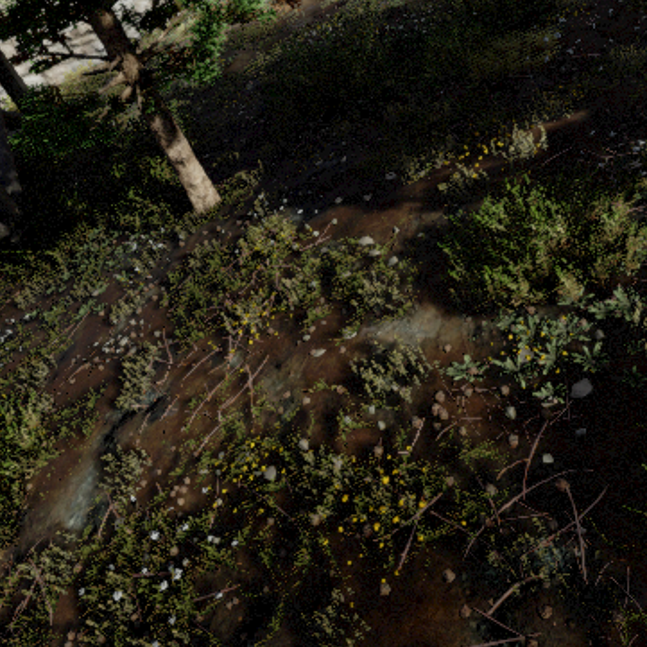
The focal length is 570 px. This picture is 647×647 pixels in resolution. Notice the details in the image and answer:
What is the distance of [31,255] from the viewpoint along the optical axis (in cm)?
862

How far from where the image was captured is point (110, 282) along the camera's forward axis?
7432mm

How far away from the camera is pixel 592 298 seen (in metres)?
4.17

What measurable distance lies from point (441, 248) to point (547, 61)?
2938 mm

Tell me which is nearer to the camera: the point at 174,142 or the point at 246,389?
the point at 246,389

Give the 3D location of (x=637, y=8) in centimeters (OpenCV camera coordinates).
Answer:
(354, -357, 610)

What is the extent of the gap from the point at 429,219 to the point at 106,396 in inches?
139

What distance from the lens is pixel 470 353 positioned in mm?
4255

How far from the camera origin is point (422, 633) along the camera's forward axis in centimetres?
330

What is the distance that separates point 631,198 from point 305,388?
3011mm

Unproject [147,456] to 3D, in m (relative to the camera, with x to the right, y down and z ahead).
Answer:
(-1.43, 1.03, 4.82)

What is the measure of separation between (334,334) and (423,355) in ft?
2.78

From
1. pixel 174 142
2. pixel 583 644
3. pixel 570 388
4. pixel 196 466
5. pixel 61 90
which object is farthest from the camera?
pixel 61 90

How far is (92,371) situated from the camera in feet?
20.2

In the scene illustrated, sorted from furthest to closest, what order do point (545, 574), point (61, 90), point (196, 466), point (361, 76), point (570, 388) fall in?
point (61, 90) → point (361, 76) → point (196, 466) → point (570, 388) → point (545, 574)

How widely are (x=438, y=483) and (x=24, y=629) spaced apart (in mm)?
3218

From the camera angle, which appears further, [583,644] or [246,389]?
[246,389]

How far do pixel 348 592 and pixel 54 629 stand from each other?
227 cm

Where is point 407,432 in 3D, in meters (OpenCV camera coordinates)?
(0.57, 0.71, 4.12)

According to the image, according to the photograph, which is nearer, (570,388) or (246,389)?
(570,388)

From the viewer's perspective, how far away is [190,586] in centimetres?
398

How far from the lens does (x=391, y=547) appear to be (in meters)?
3.71

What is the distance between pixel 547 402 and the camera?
3.77m
